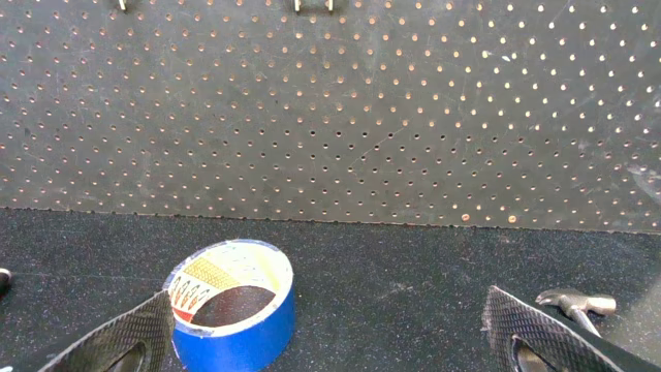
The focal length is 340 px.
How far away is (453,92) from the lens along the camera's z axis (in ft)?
1.011

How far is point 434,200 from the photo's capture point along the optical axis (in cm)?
36.0

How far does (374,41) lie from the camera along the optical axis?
0.293 meters

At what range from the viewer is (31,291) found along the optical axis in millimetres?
291

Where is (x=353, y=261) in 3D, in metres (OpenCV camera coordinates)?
(0.024, 0.070, 0.326)

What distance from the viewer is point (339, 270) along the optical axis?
0.316 m

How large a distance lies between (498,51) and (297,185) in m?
0.225

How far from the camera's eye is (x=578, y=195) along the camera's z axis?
34.8 cm

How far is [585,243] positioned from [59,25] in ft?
1.816

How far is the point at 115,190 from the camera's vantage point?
380 millimetres

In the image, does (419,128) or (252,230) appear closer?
(419,128)

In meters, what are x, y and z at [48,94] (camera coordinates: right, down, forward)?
(-0.279, -0.094, 0.333)

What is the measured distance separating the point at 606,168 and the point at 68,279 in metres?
0.522

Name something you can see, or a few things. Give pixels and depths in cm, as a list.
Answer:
- blue tape roll [232, 305]: 27.9 cm

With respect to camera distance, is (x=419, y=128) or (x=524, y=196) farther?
(x=524, y=196)

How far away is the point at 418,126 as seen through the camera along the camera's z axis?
1.065ft

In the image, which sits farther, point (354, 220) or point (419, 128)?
point (354, 220)

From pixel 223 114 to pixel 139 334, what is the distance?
0.280 m
